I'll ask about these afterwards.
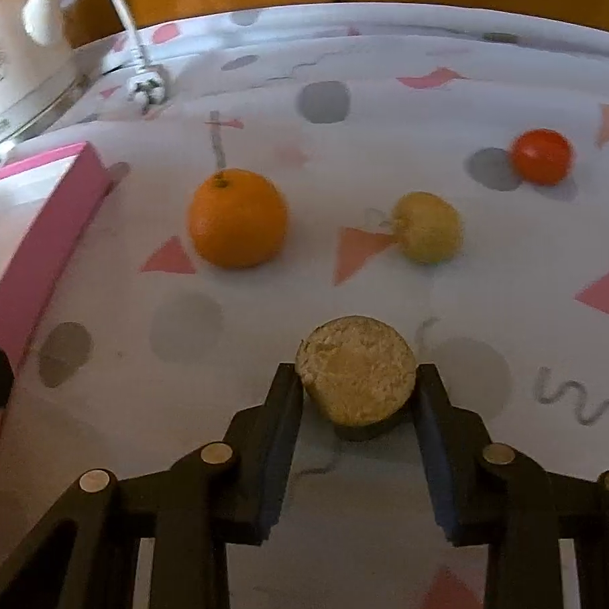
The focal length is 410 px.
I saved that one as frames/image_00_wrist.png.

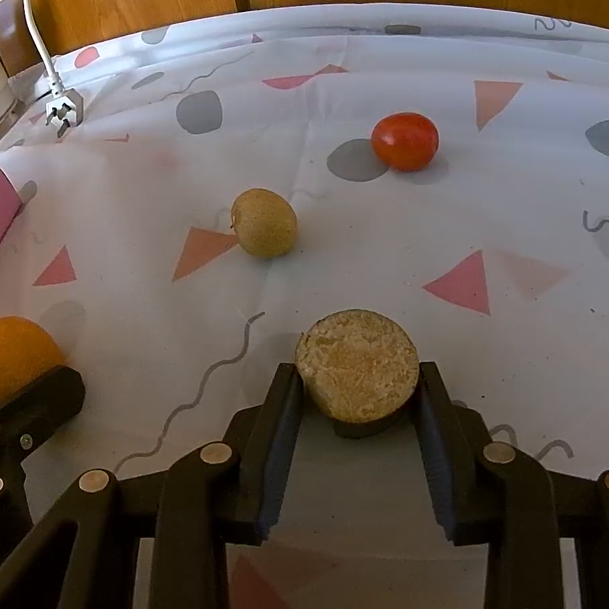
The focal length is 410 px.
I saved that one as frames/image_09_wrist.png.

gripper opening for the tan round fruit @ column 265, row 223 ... 24 millimeters
